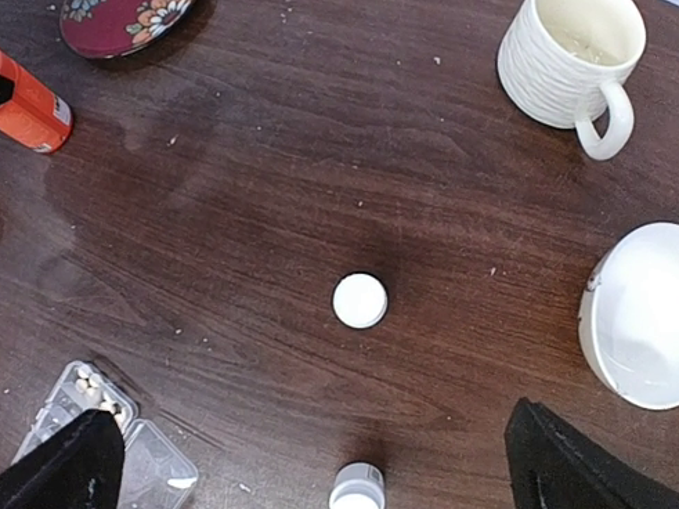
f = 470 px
the orange bottle @ x=38, y=118 lateral side = left
the mug @ x=574, y=40 side-to-side offset = 8 in to the right
distance camera to the orange bottle @ x=38, y=118 = 13 in
the small white bottle @ x=360, y=494 left/right from fingers = 1 in to the right
